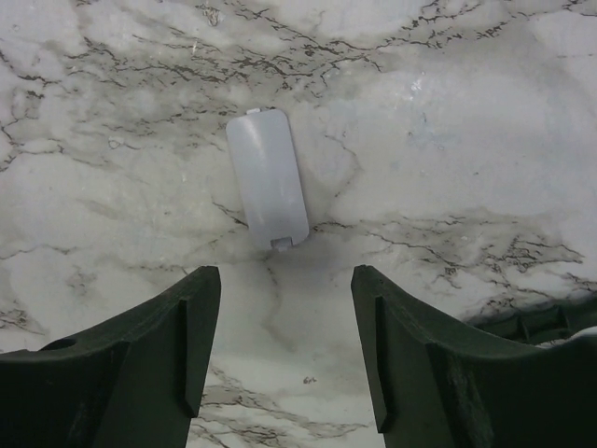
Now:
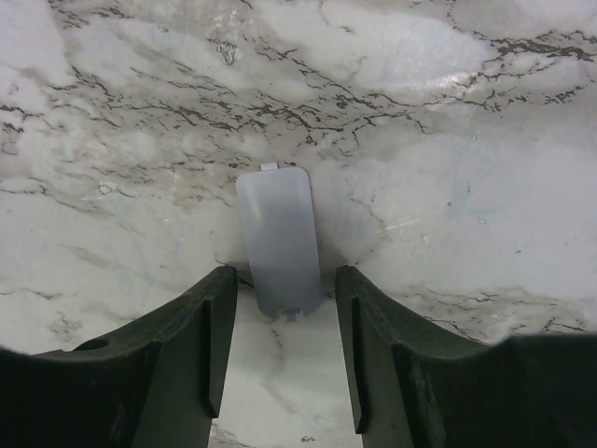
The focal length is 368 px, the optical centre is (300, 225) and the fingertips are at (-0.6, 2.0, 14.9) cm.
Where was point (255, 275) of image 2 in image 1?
[248, 213]
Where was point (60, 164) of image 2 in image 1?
[75, 124]
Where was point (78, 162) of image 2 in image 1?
[91, 121]
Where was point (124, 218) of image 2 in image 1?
[131, 170]
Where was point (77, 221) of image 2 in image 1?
[91, 176]
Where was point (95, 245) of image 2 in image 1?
[106, 197]
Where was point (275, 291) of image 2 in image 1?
[266, 225]
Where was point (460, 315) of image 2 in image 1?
[434, 240]
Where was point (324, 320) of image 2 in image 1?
[314, 254]
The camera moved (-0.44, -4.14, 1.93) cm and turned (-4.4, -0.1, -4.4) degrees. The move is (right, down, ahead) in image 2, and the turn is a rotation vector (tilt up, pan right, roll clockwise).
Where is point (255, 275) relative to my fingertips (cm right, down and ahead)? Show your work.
Match in image 1: (248, 213)
Lens distortion: small
Corrected for the turn = (248, 213) rotated by (4.4, 0.1, 4.4) degrees = (251, 181)
Disparity in y = 181 − 275 = -94 px
Pixels from centre = 181 − 225 = -44 px
Depth = (focal length × move down − pixels from centre × move ahead) ÷ disparity = (368 × (-4.14) − (-44) × 1.93) ÷ (-94) = (-1523.52 − (-84.92)) ÷ (-94) = -1438.6 ÷ (-94) = 15.3 cm
Right of the camera = (x − centre x) × depth ÷ focal length = (255 − 300) × 15.3 ÷ 368 = -1.9 cm
Down from the camera = (y − centre y) × depth ÷ focal length = (275 − 225) × 15.3 ÷ 368 = 2.1 cm
From the fingertips = (right, down, depth) − fingertips = (-1.9, 2.1, 15.3) − (-0.6, 2.0, 14.9) = (-1.3, 0.1, 0.4) cm
If I closed now, would that point be between the fingertips? yes
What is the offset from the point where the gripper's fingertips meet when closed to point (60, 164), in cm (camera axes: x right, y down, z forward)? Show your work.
Match in image 1: (75, 124)
Lens distortion: small
Corrected for the turn = (75, 124) rotated by (4.4, 0.1, 4.4) degrees = (80, 75)
Disparity in y = 75 − 164 = -89 px
Pixels from centre = 75 − 225 = -150 px
Depth = (focal length × move down − pixels from centre × move ahead) ÷ disparity = (368 × (-4.14) − (-150) × 1.93) ÷ (-89) = (-1523.52 − (-289.5)) ÷ (-89) = -1234.02 ÷ (-89) = 13.9 cm
Right of the camera ≈ -9.3 cm
Down from the camera ≈ -2.3 cm
From the fingertips = (right, down, depth) − fingertips = (-9.3, -2.3, 13.9) − (-0.6, 2.0, 14.9) = (-8.7, -4.3, -1.0) cm
If I closed now, would that point be between the fingertips? no
